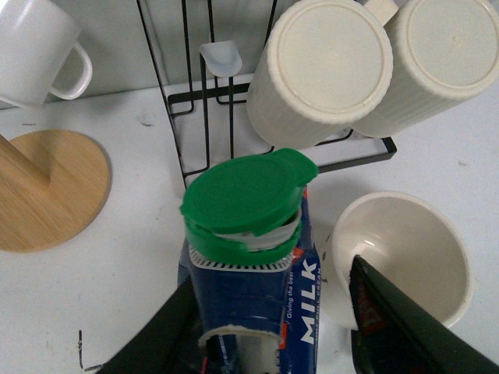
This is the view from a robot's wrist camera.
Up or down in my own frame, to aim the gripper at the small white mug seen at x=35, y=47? up
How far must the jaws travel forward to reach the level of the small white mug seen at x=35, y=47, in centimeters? roughly 13.1 cm
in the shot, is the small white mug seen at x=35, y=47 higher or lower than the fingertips higher
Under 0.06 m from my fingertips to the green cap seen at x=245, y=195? yes
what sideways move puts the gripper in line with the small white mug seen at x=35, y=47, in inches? left by 5.5 in
